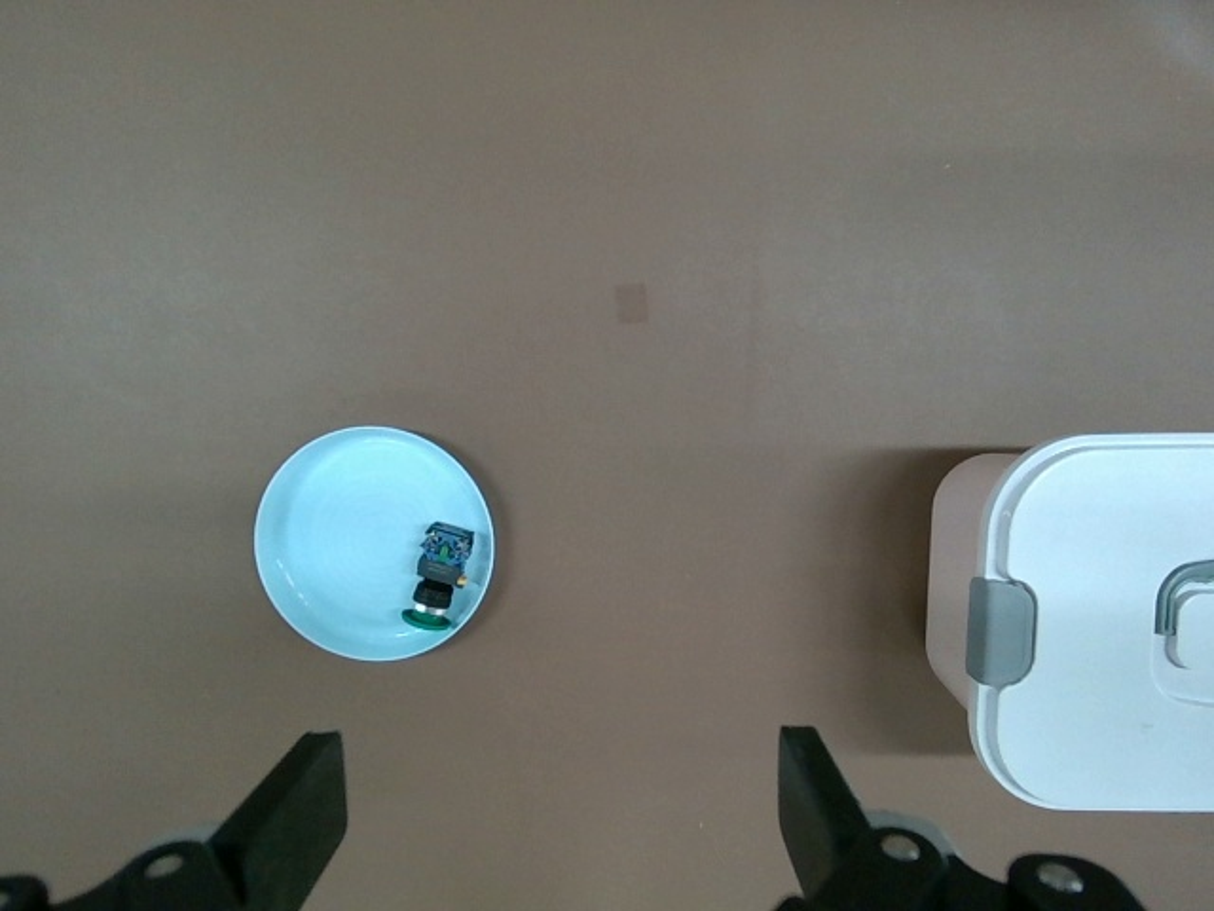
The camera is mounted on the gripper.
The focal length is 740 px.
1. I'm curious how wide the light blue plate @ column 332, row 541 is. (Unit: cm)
18.3 centimetres.
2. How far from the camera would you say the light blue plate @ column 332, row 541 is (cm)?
57.7 centimetres.
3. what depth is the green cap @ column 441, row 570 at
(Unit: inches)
21.8 inches.
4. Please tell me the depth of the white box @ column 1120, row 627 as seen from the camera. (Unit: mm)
430 millimetres.
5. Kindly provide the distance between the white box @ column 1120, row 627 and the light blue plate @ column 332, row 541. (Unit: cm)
54.1 centimetres.
